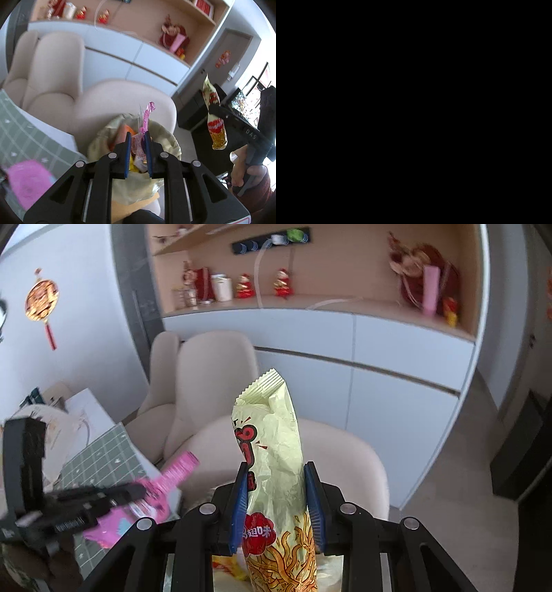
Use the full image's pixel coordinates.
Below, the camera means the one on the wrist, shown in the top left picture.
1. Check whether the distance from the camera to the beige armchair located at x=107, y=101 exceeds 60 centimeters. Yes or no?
No
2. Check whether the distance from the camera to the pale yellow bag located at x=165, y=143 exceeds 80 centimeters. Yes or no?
No
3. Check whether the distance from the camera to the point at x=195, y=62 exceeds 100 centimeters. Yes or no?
No
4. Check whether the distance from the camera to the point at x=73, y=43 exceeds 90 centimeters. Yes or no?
No
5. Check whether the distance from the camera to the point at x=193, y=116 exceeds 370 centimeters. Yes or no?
No
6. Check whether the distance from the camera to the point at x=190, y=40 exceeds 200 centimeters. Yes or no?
No
